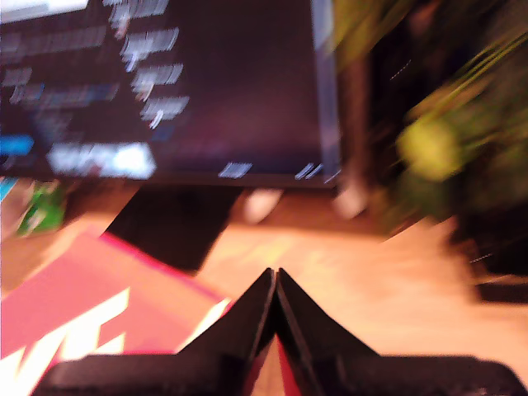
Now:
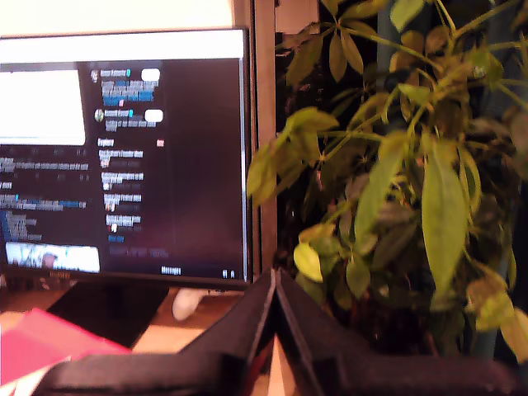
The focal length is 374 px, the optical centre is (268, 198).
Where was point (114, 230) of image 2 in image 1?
[155, 124]
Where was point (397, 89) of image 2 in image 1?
out of view
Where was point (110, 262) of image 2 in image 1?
[162, 162]
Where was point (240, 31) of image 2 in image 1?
out of view
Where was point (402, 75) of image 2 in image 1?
out of view
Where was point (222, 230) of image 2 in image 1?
[293, 112]
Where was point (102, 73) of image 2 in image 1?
out of view
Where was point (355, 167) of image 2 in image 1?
out of view
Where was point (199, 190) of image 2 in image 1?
[252, 55]
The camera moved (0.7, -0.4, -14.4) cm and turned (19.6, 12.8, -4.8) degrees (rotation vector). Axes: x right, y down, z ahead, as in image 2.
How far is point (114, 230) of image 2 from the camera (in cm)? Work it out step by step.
In image 1: (155, 124)
Lens distortion: small
With the camera's turn undone = (155, 124) rotated by (-19.6, -12.8, 4.8) degrees = (59, 239)
Parallax in x = 59 − 114 = -55 px
Pixels from centre = 59 − 268 = -209 px
Depth = (focal length × move right − pixels from centre × move ahead) ÷ parallax = (374 × 0.7 − (-209) × (-14.4)) ÷ (-55) = (261.8 − 3009.6) ÷ (-55) = -2747.8 ÷ (-55) = 50.0 cm
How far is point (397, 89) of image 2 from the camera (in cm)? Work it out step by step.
In image 1: out of view, so can't triangulate
Depth by eye ≈ 45.0 cm
